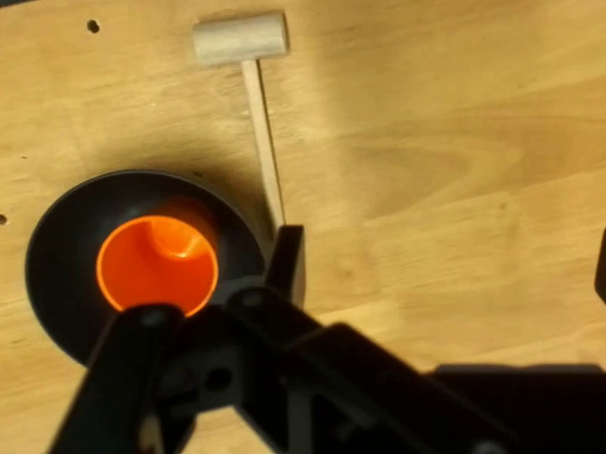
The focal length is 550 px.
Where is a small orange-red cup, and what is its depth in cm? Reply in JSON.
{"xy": [156, 266], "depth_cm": 43.6}
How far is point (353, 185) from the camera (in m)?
0.46
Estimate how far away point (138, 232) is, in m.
0.42
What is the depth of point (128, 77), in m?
0.42
